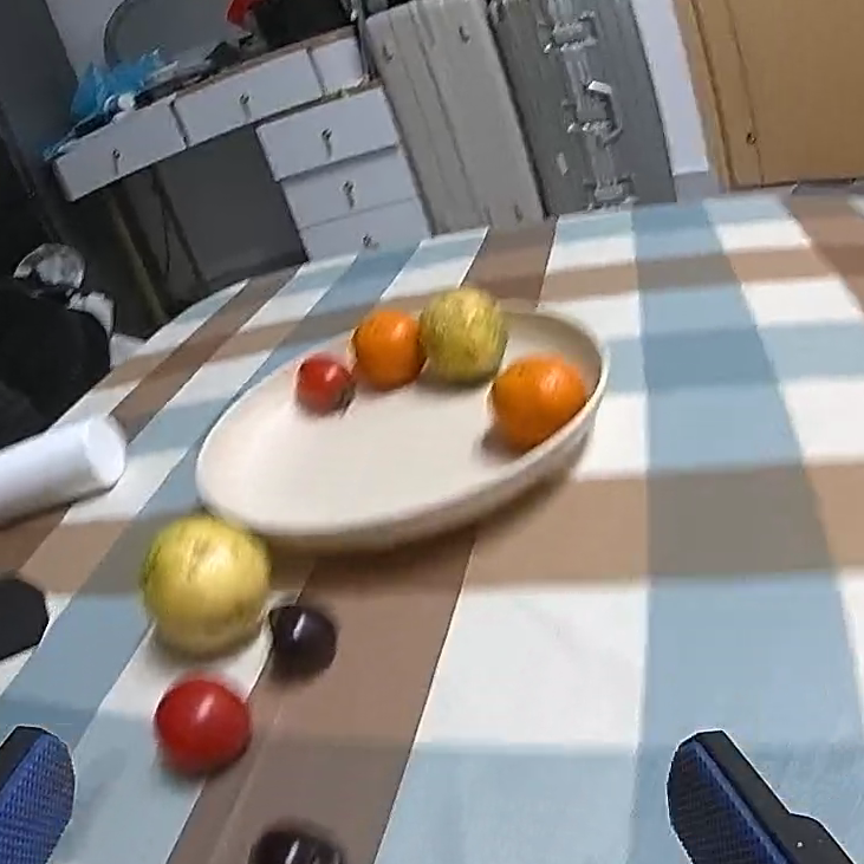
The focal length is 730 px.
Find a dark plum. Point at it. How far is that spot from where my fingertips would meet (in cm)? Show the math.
Where the fingertips would meet: pixel (375, 737), depth ~ 12.9 cm
Dark plum: pixel (303, 638), depth ~ 25.4 cm
Ahead = object depth - fingertip depth = 25.4 - 12.9 = 12.5 cm
Right of the fingertips ~ -2.5 cm
Down from the fingertips ~ -0.1 cm
Total distance = sqrt(ahead**2 + right**2 + down**2) = sqrt(12.5**2 + (-2.5)**2 + (-0.1)**2) = 12.7 cm
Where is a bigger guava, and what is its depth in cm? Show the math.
Pixel: (208, 585)
Edge pixels: (140, 585), (271, 585)
Size in pixels = 271 - 140 = 131 px
True size ~ 5.1 cm
Depth = focal length * true size / size in pixels = 730 * 5.1 / 131 = 28.4 cm
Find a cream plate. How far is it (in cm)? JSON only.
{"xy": [338, 479], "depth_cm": 37.0}
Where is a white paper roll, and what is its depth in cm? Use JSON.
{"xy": [37, 473], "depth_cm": 43.6}
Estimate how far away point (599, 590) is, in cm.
25.0
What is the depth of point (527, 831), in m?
0.186
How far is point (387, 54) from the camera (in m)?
1.615
